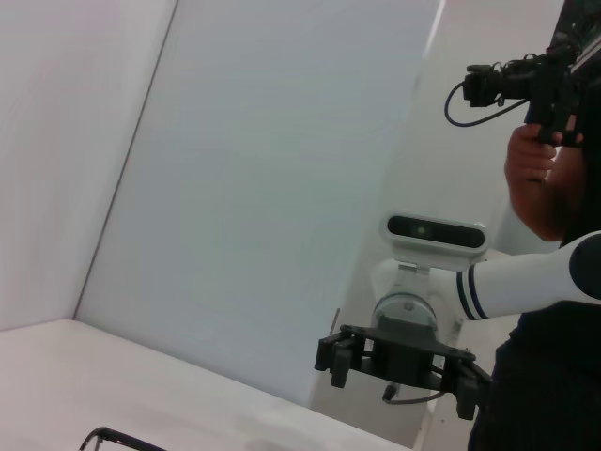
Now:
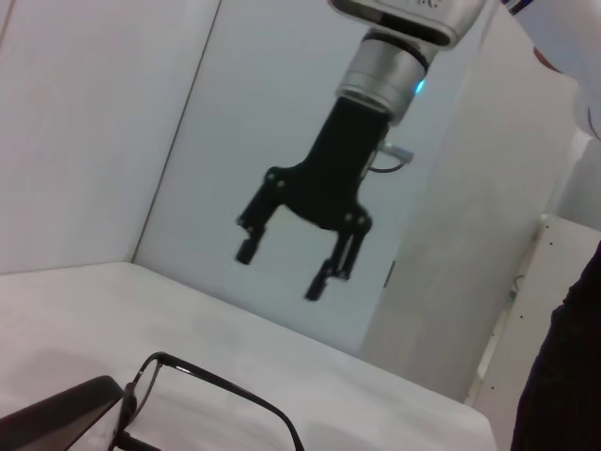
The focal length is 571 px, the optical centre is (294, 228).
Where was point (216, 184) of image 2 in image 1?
[160, 236]
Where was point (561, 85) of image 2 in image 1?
[491, 124]
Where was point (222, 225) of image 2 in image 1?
[166, 278]
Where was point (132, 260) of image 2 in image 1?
[74, 316]
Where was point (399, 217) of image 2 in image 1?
[342, 264]
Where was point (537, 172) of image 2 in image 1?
[474, 207]
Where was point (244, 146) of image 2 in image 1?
[187, 198]
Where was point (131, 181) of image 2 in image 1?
[72, 238]
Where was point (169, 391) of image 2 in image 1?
out of view
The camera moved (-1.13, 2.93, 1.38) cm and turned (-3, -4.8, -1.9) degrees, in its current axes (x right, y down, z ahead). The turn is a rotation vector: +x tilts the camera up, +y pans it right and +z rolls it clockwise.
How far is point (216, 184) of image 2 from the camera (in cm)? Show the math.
Match in image 1: (160, 236)
Lens distortion: small
Corrected for the turn = (160, 236) rotated by (3, 4.8, 1.9) degrees = (210, 203)
Disparity in y = 203 - 184 = 19 px
Pixels from centre = 203 - 228 = -25 px
Depth = (focal length * move down - pixels from centre * move ahead) / disparity = (571 * 2.93 - (-25) * 1.38) / 19 = (1673.03 - (-34.5)) / 19 = 1707.53 / 19 = 89.9 cm
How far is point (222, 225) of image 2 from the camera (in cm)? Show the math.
Match in image 1: (166, 278)
Lens distortion: small
Corrected for the turn = (166, 278) rotated by (3, 4.8, 1.9) degrees = (215, 244)
Disparity in y = 244 - 225 = 19 px
Pixels from centre = 244 - 228 = 16 px
Depth = (focal length * move down - pixels from centre * move ahead) / disparity = (571 * 2.93 - 16 * 1.38) / 19 = (1673.03 - 22.08) / 19 = 1650.95 / 19 = 86.9 cm
